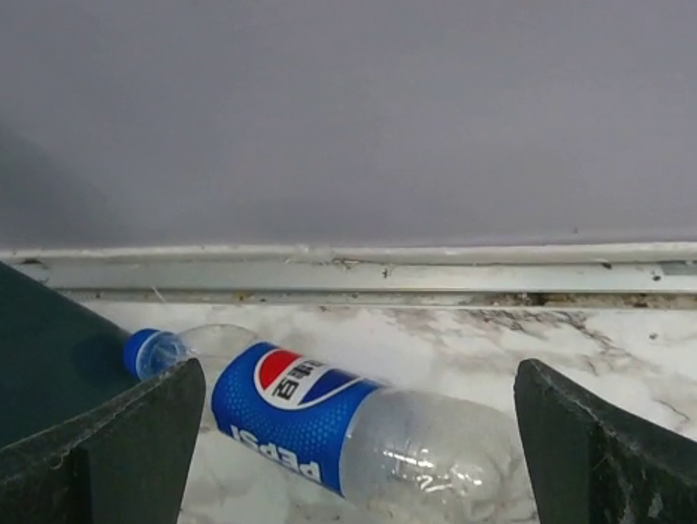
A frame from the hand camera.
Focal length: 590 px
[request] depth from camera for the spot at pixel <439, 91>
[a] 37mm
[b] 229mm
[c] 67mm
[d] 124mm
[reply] b
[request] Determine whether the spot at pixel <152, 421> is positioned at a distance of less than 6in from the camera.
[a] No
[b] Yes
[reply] b
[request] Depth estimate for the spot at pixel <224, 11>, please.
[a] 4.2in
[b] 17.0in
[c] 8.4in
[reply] c
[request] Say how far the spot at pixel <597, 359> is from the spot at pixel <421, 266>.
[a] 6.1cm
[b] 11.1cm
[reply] b
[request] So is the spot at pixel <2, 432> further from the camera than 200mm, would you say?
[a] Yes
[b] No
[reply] a
